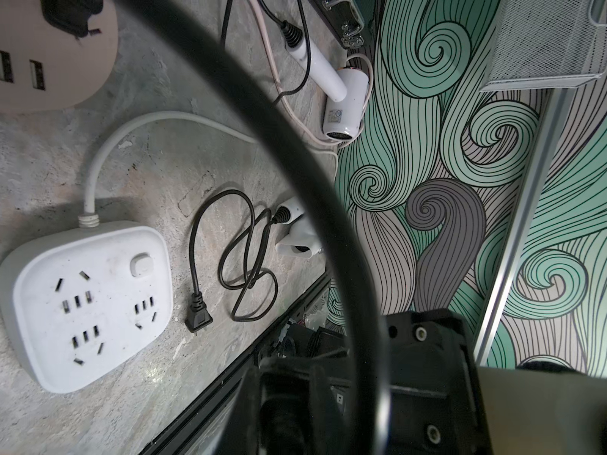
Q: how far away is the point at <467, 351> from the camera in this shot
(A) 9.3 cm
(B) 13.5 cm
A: (B) 13.5 cm
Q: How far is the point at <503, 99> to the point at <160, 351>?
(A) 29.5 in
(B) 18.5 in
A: (A) 29.5 in
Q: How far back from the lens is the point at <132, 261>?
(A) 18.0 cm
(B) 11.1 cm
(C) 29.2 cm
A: (A) 18.0 cm
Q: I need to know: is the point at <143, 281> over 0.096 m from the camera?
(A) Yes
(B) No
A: (A) Yes
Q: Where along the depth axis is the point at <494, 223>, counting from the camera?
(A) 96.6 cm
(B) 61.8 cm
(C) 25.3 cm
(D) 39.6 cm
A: (B) 61.8 cm
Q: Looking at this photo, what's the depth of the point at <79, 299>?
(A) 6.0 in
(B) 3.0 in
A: (A) 6.0 in
